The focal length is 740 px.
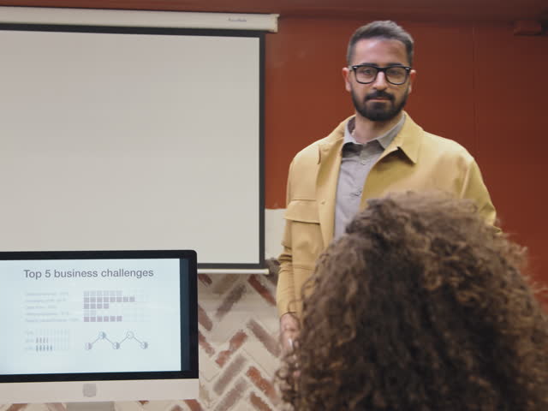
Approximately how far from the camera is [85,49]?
10.9 feet

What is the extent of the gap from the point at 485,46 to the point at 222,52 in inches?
49.8

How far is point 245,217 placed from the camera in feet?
10.9

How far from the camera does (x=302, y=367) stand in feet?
2.30

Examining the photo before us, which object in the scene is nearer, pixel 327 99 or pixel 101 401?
pixel 101 401

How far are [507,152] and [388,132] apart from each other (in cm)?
184

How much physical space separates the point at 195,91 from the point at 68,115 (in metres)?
0.58

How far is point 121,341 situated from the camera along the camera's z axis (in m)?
1.73

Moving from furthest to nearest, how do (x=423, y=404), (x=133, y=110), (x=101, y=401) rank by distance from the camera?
1. (x=133, y=110)
2. (x=101, y=401)
3. (x=423, y=404)

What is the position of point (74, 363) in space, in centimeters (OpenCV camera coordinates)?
(-47, 37, 171)

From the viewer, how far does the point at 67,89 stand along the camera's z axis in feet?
10.8

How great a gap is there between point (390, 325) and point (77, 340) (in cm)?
123

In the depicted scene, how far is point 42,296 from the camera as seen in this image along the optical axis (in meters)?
1.72

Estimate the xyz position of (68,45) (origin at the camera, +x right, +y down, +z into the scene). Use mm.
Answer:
(-925, -720, 3298)

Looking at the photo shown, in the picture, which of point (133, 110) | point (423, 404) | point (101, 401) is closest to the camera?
point (423, 404)

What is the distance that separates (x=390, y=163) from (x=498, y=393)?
4.06 feet

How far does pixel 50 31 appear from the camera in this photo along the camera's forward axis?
130 inches

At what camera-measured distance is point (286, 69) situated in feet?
11.3

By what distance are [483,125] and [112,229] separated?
70.7 inches

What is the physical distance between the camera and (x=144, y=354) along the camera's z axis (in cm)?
174

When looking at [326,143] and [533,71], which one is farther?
[533,71]

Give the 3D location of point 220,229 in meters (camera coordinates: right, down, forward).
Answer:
(-0.24, 0.11, 3.32)
